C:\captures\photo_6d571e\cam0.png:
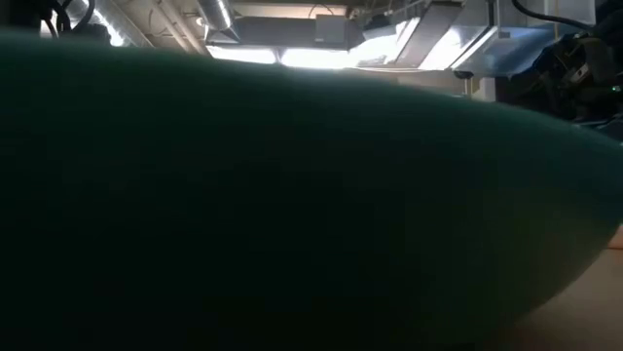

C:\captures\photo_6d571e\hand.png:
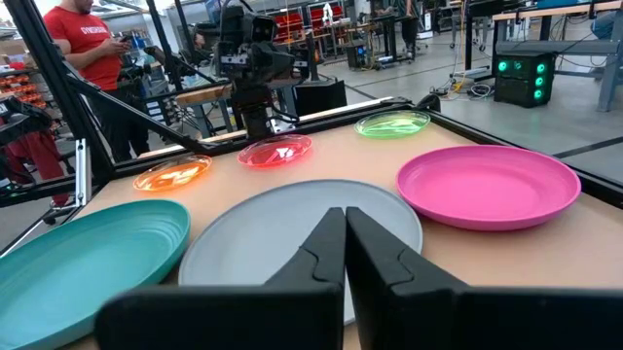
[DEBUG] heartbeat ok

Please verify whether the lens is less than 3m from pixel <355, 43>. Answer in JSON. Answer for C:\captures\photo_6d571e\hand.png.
{"result": false}
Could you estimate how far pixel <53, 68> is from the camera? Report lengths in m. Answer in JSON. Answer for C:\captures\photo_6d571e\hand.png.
{"result_m": 0.642}
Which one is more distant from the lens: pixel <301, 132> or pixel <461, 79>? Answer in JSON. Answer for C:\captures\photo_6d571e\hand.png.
{"result": "pixel <461, 79>"}
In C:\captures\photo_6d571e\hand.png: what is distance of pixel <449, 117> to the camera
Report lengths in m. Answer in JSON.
{"result_m": 0.657}
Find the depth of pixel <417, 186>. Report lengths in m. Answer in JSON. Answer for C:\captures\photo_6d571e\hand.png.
{"result_m": 0.441}
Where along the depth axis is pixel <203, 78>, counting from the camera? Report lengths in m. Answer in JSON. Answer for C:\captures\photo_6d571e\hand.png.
{"result_m": 2.289}
